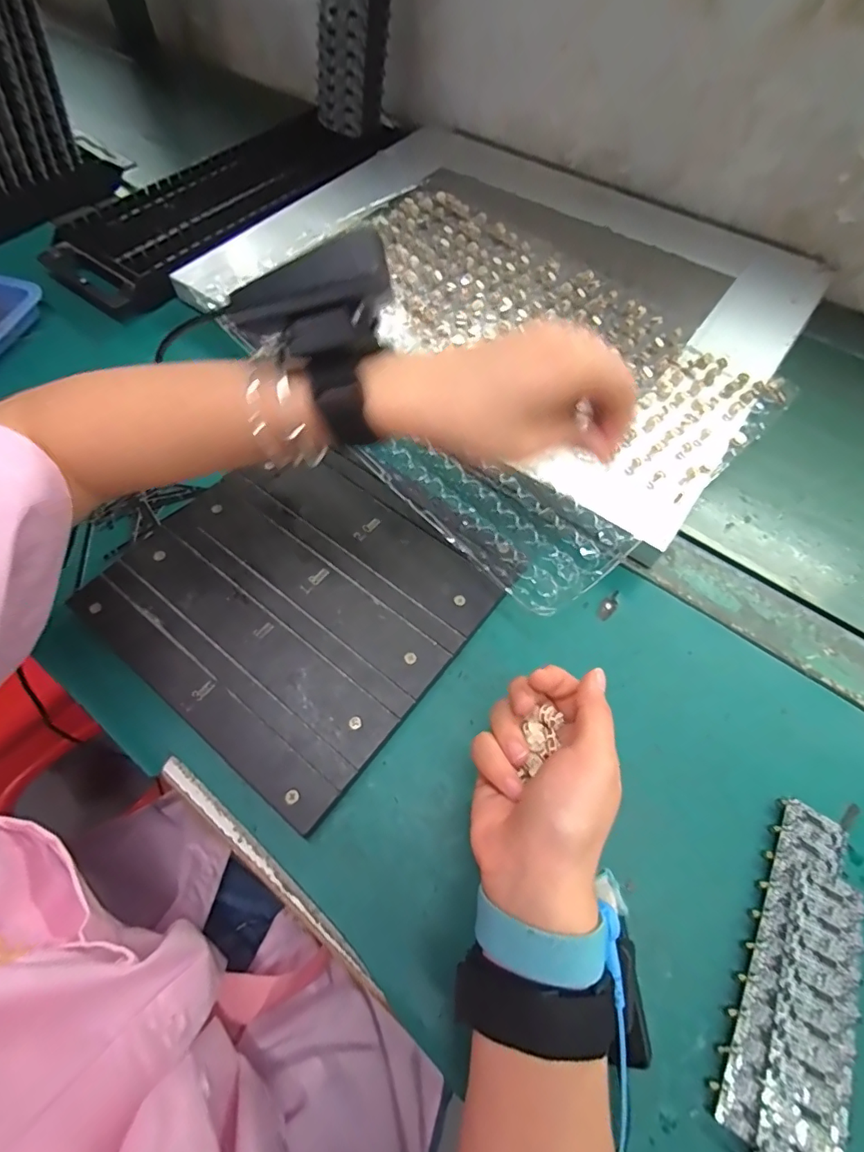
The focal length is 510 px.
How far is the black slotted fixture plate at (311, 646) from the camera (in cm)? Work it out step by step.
Opposite edges: (161, 523), (387, 740)
Physical size: about 21.8 cm
Size in the image = sqrt((387 - 161)^2 + (740 - 523)^2) = 313 px
Distance from the camera = focal length * physical size / size in the image = 510 * 21.8 / 313 = 35.5 cm
